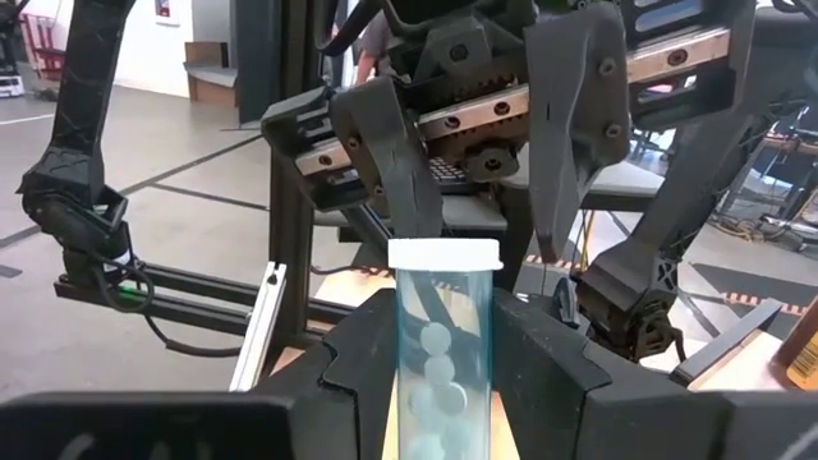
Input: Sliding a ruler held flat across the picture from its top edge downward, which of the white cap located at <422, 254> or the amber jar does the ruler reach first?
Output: the white cap
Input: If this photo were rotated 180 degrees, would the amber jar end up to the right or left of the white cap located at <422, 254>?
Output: left
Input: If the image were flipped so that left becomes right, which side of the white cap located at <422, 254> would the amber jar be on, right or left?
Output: left
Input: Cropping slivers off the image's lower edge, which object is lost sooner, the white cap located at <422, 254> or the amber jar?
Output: the amber jar
